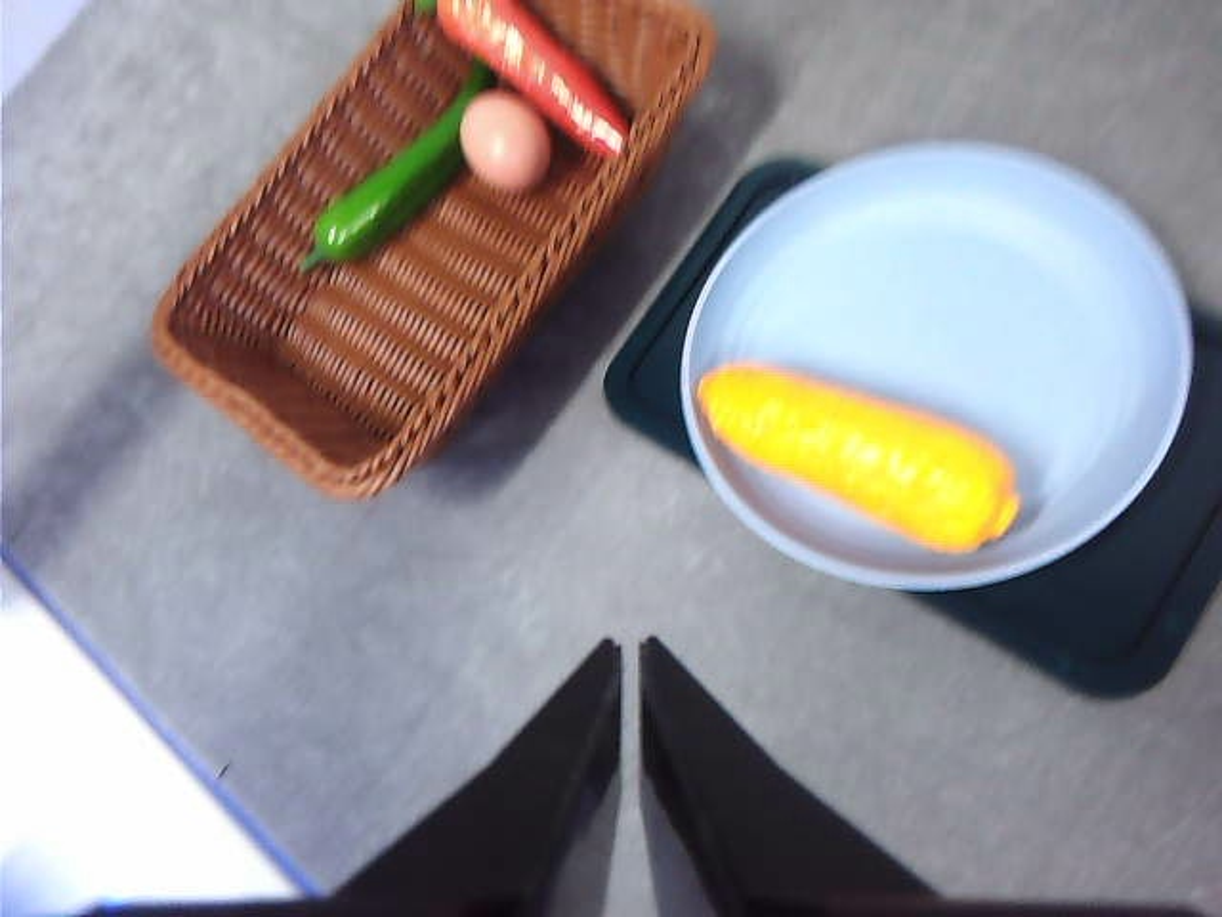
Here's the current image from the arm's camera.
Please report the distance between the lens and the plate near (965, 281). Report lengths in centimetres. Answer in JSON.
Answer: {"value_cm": 38.9}
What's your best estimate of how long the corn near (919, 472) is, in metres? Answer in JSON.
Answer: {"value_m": 0.133}
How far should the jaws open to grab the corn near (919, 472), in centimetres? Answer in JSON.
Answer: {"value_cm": 4.3}
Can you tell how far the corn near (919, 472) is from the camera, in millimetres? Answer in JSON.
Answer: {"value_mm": 326}
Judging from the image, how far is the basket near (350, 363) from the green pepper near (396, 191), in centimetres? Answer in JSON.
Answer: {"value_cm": 9.7}
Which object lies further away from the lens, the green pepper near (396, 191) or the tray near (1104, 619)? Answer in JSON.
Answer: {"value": "green pepper"}
